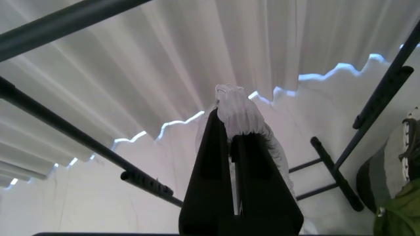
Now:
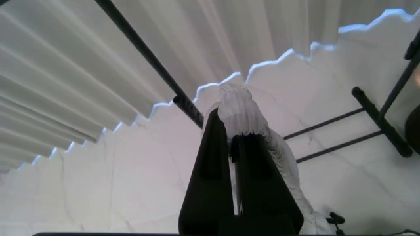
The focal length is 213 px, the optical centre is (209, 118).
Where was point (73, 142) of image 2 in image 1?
[15, 179]
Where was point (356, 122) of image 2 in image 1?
[314, 172]
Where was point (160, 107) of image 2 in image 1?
[121, 142]
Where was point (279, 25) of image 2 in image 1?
[244, 72]
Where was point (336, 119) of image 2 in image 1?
[296, 168]
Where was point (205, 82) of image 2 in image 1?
[170, 119]
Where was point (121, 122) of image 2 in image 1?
[75, 158]
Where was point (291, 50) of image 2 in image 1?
[256, 92]
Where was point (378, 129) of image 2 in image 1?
[334, 181]
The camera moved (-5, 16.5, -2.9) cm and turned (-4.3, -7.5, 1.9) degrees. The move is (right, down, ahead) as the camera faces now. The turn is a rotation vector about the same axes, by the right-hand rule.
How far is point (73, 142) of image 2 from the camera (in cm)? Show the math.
Match in image 1: (15, 179)
Lens distortion: small
Without the rotation = (15, 179) rotated by (4.3, 7.5, -1.9) degrees = (65, 162)
Disparity in y = 162 − 142 = 20 px
Pixels from centre = 162 − 118 = 44 px
Depth = (focal length × move down − pixels from centre × move ahead) ÷ disparity = (213 × 16.5 − 44 × (-2.9)) ÷ 20 = (3514.5 − (-127.6)) ÷ 20 = 3642.1 ÷ 20 = 182.1 cm
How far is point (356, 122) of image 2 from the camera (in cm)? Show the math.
Match in image 1: (314, 172)
Lens distortion: small
Without the rotation = (314, 172) rotated by (4.3, 7.5, -1.9) degrees = (351, 155)
Disparity in y = 155 − 122 = 33 px
Pixels from centre = 155 − 118 = 37 px
Depth = (focal length × move down − pixels from centre × move ahead) ÷ disparity = (213 × 16.5 − 37 × (-2.9)) ÷ 33 = (3514.5 − (-107.3)) ÷ 33 = 3621.8 ÷ 33 = 109.8 cm
